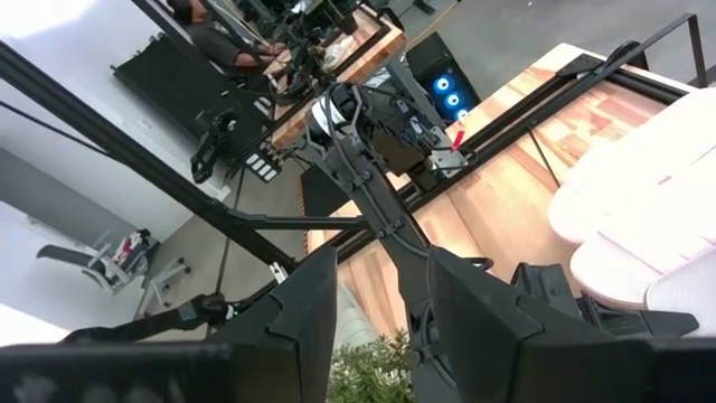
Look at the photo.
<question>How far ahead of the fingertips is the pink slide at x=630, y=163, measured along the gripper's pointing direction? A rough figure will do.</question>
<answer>Roughly 32 centimetres.</answer>
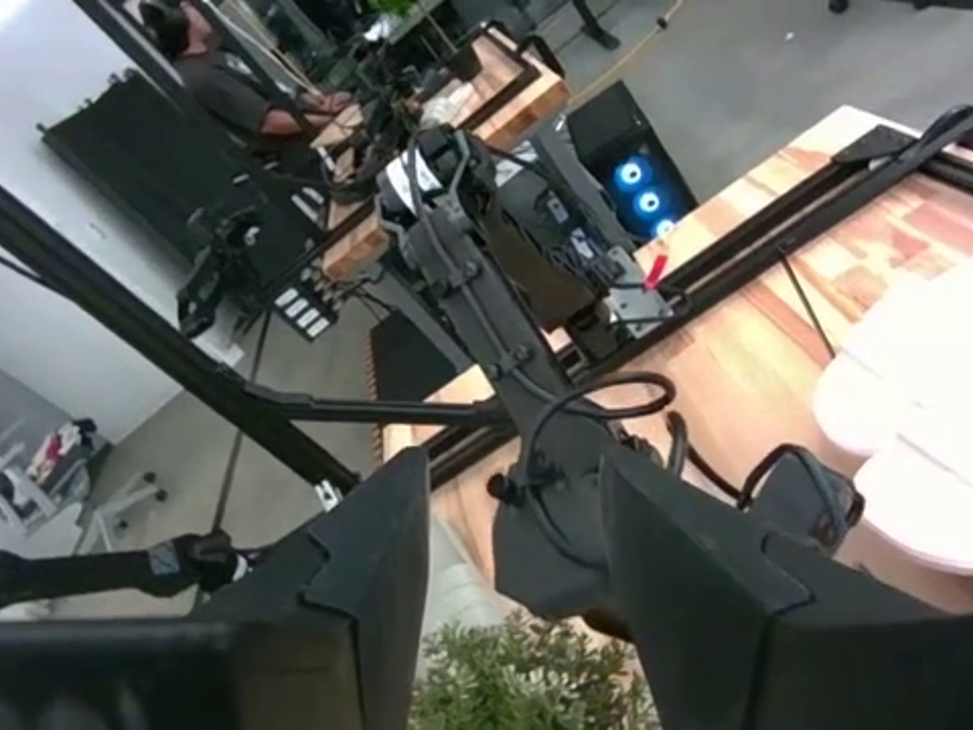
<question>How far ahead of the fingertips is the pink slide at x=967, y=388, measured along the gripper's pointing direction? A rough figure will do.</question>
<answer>Roughly 28 centimetres.</answer>
